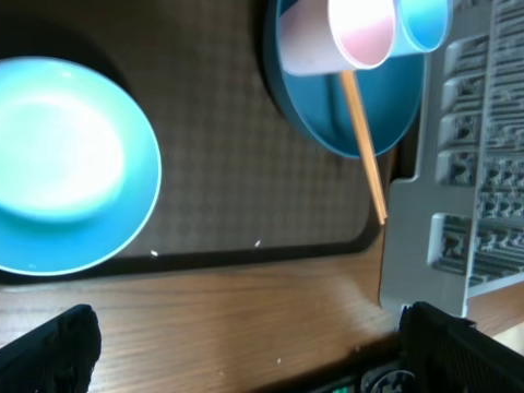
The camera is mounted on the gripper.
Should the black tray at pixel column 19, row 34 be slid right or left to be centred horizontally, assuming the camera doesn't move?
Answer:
right
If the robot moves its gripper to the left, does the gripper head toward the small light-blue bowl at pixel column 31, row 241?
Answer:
yes
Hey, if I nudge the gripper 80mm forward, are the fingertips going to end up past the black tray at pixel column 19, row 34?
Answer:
no
